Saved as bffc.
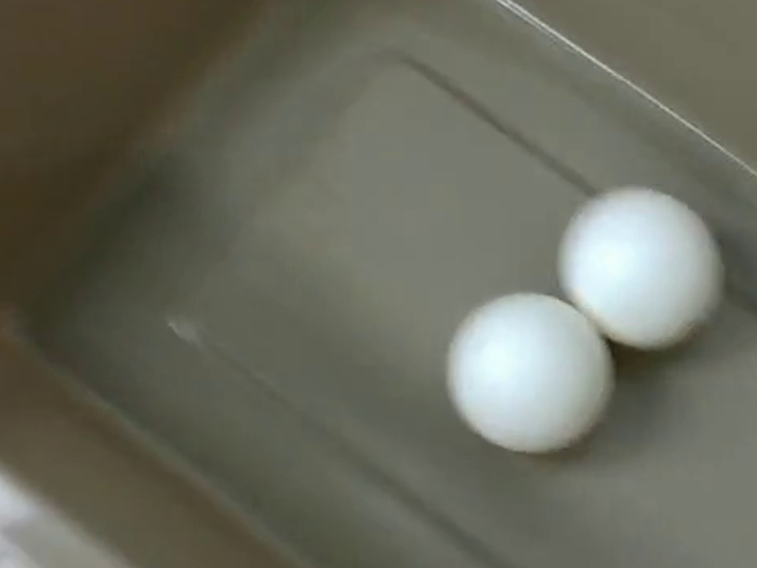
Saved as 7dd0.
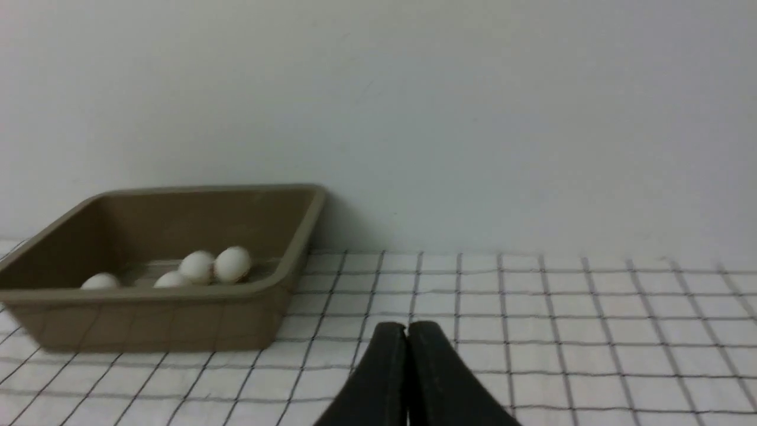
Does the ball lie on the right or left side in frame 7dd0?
left
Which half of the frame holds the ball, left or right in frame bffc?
right
